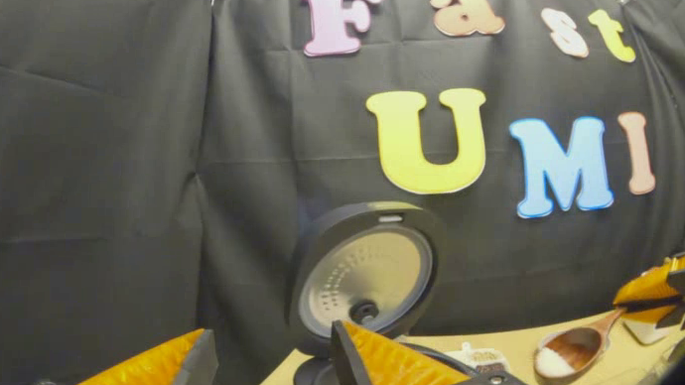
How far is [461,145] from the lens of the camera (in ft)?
2.783

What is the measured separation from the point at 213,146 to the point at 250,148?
131 millimetres

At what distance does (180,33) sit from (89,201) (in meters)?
0.743

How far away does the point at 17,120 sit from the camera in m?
0.368

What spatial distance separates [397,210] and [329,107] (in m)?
0.628

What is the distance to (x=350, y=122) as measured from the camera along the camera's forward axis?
2.997 ft

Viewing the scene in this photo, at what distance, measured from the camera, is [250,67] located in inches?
38.78

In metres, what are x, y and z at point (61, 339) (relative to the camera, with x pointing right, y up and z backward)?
(-0.585, -0.401, -0.418)

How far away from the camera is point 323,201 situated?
90.1 cm

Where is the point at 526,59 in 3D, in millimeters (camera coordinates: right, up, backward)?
(657, 479, -856)

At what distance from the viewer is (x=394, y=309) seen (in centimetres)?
47.2

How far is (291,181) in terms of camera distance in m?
0.917

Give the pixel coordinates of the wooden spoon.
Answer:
(575, 352)

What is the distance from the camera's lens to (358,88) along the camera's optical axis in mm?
925

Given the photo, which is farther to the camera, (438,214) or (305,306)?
(438,214)

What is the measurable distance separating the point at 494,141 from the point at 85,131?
3.601ft

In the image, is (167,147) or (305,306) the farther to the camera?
(167,147)

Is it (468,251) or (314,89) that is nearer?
(468,251)
